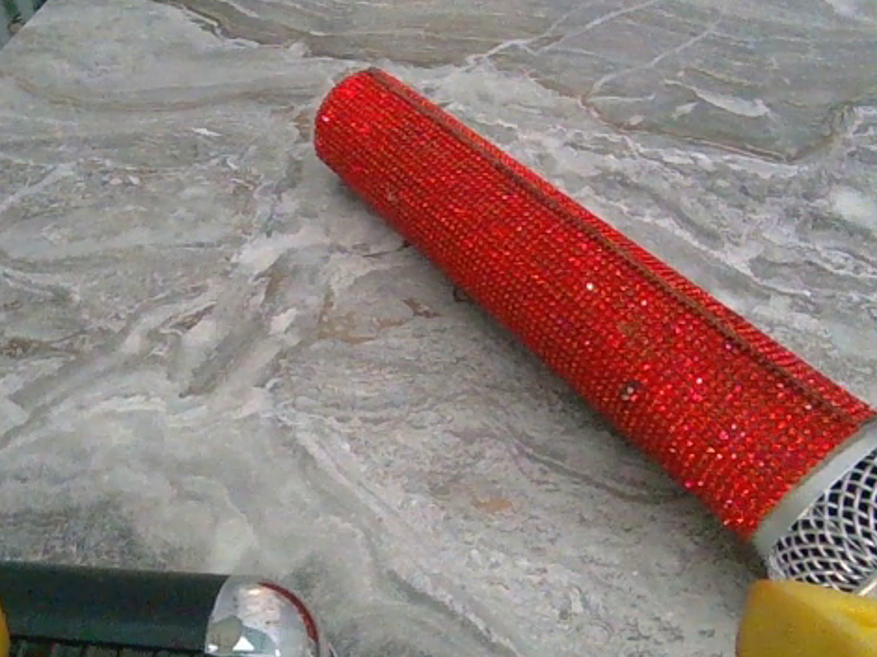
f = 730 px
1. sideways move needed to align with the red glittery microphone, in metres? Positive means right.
0.086
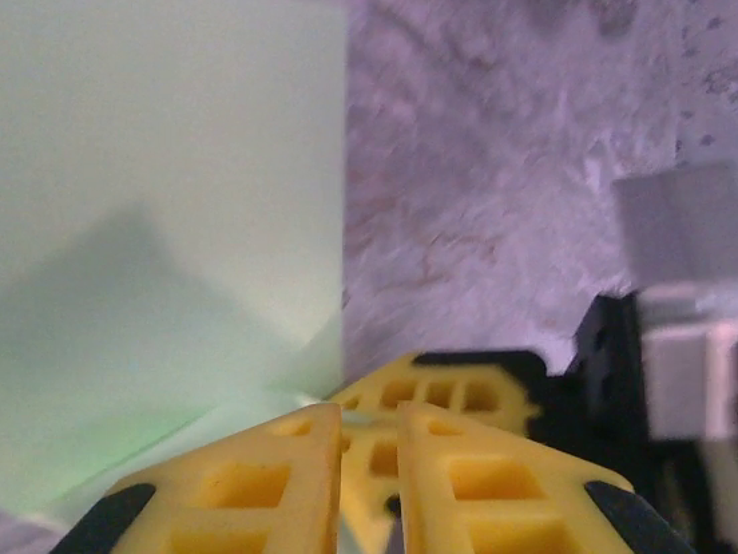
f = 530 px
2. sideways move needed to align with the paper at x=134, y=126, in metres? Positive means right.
-0.050
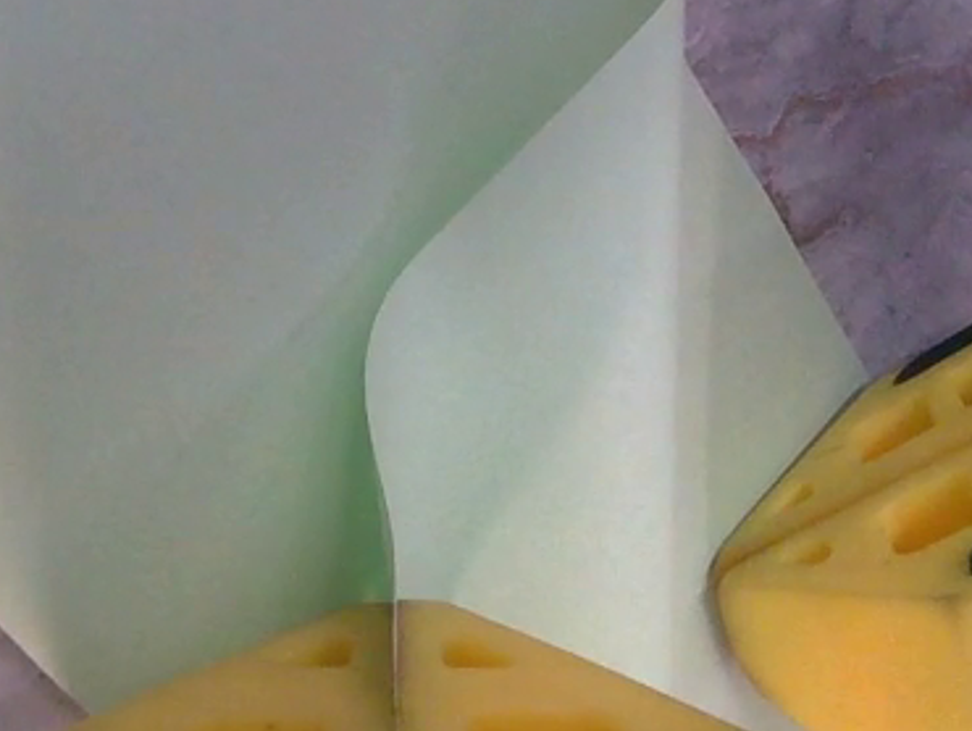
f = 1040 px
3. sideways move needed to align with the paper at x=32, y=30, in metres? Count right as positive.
-0.030
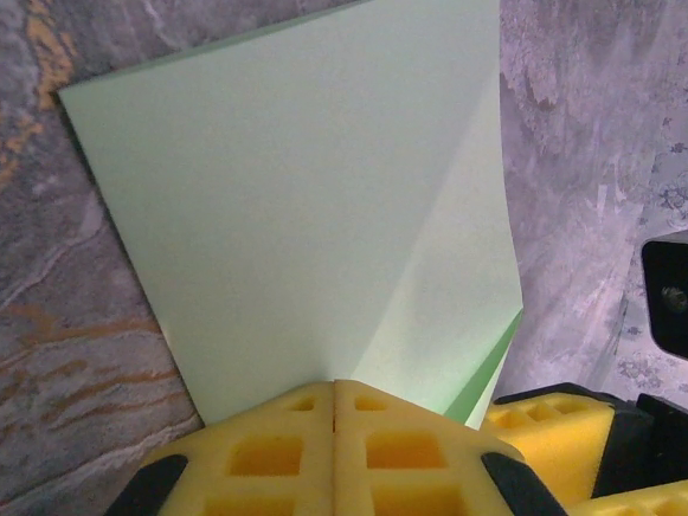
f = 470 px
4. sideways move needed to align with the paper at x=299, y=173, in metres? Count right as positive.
-0.005
